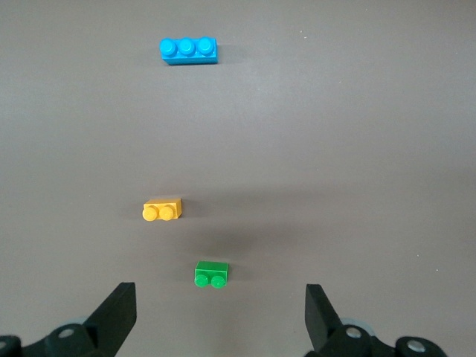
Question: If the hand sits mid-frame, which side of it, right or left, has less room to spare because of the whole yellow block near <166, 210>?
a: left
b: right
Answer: a

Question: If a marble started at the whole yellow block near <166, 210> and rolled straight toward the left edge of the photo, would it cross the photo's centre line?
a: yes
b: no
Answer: b

